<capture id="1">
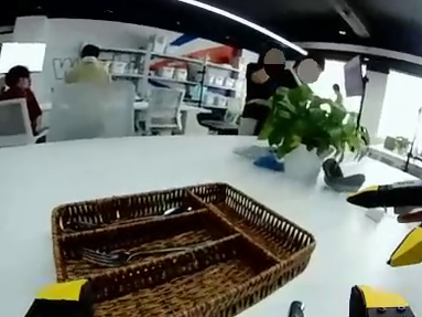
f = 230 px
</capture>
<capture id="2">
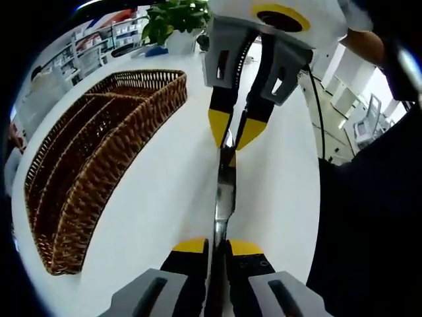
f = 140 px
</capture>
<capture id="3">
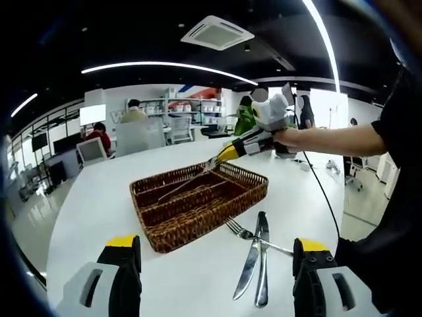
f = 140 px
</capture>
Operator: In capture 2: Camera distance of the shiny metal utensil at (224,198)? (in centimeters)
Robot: 14
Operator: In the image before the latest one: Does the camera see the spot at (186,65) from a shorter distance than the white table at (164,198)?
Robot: no
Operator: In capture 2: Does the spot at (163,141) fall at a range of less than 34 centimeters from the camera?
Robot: yes
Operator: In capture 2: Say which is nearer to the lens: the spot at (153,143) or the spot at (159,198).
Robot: spot at (159,198)
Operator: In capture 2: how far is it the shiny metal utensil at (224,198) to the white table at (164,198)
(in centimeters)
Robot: 6
